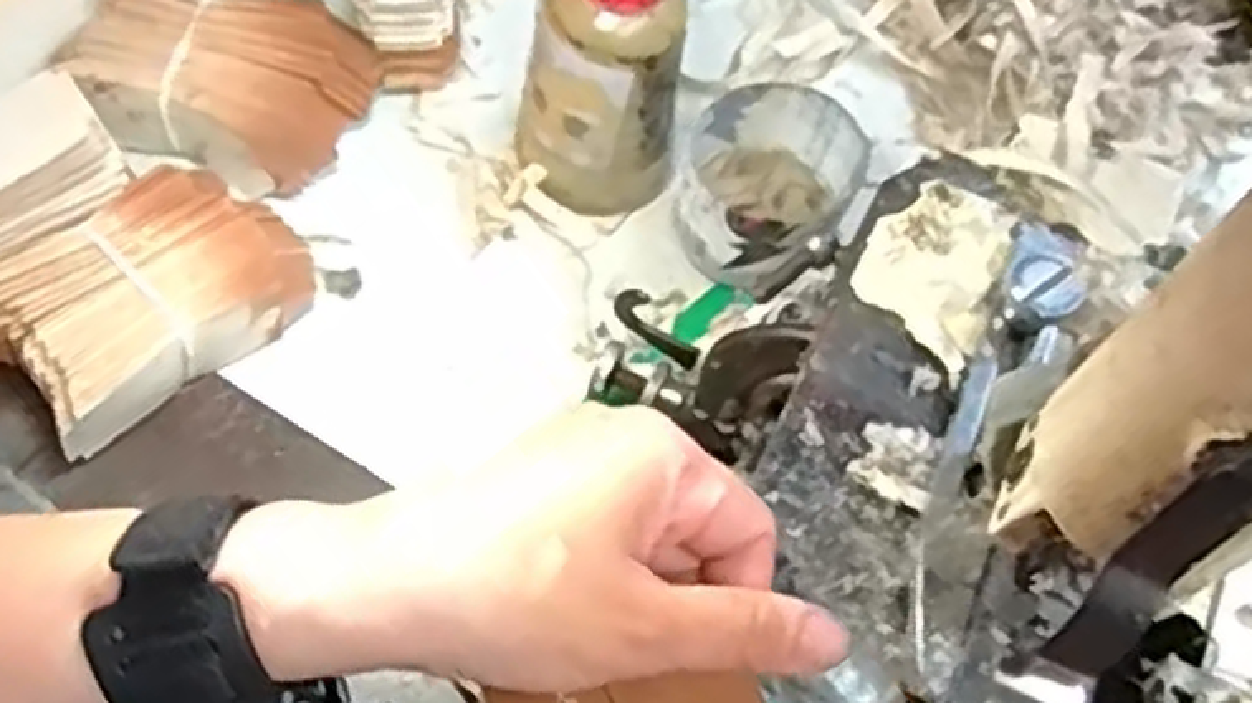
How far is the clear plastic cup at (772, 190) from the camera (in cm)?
51.3
